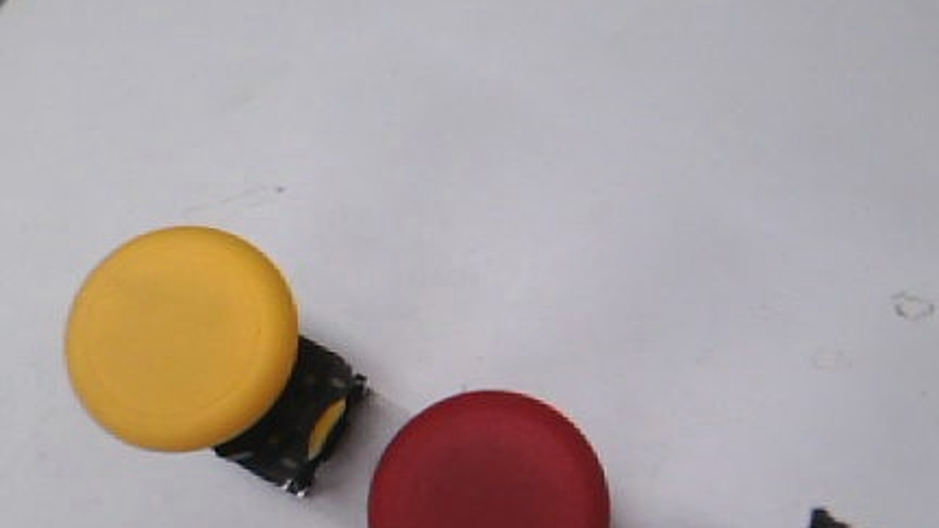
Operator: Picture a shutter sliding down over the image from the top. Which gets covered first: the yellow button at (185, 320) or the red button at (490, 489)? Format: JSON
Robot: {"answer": "the yellow button"}
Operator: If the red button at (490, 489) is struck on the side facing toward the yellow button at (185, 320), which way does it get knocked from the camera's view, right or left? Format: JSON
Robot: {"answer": "right"}
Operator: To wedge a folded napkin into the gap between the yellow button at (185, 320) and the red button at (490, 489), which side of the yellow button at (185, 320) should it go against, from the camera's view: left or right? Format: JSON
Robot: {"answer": "right"}
